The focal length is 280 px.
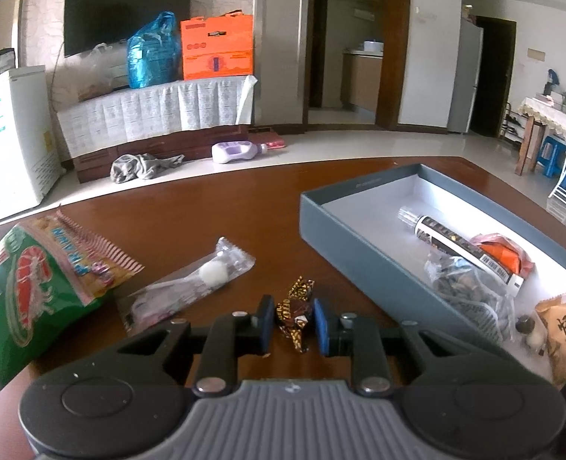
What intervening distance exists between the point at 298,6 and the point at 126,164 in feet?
5.880

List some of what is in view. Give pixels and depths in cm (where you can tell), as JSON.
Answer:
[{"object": "purple bottle", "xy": [238, 152], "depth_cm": 171.6}, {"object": "green prawn-cracker bag", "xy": [36, 290]}, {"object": "wooden table", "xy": [212, 219], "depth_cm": 27.1}, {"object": "black-and-white tube", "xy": [462, 245], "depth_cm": 21.4}, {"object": "white ball", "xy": [213, 272], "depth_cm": 20.2}, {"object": "tan snack bag", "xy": [563, 324]}]

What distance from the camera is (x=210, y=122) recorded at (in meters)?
1.696

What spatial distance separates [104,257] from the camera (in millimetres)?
176

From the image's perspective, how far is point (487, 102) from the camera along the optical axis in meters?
3.452

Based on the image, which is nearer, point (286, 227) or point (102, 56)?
point (286, 227)

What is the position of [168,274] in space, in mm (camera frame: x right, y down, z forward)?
(-89, 34, 205)

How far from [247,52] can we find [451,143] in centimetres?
254.2

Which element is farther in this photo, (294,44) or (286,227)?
(294,44)

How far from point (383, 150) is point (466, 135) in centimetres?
241.3

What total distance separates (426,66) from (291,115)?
180.4cm

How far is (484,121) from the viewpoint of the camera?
3643mm

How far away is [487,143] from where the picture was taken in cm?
319.8

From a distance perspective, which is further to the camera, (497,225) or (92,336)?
(497,225)

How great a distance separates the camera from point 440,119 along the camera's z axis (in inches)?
118.36

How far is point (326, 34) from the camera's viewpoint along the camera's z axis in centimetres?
324.1

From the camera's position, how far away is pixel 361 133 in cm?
257.5

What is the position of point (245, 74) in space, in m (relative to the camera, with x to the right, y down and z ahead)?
(-0.247, -0.995, 1.591)
